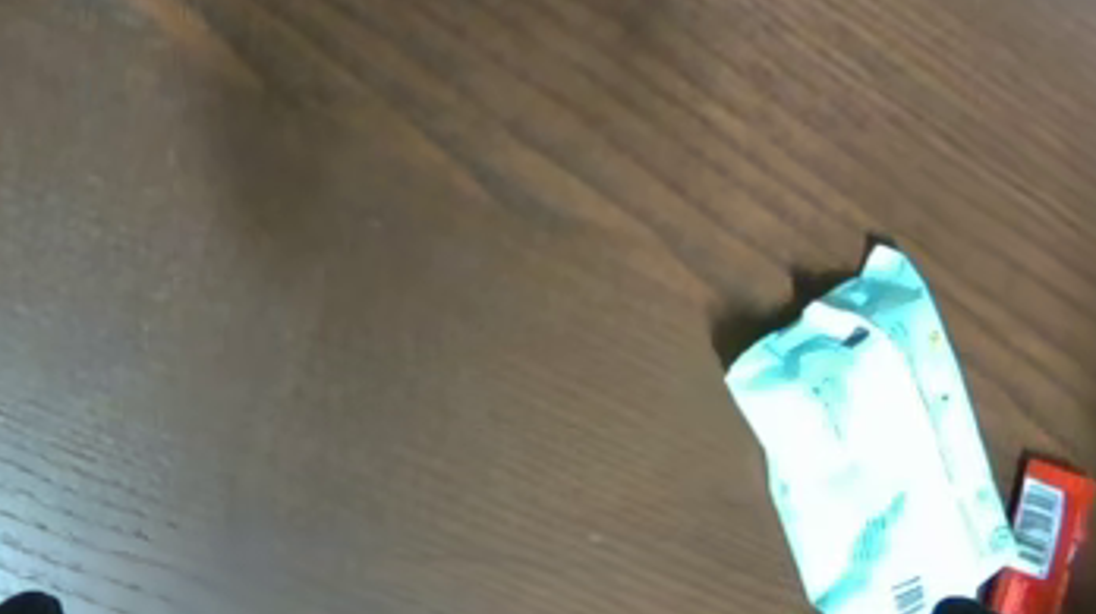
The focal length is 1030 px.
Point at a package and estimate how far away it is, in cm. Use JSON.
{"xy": [848, 385], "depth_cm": 31.7}
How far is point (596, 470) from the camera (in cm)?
32.4
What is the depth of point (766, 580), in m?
0.343
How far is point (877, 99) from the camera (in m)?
0.355
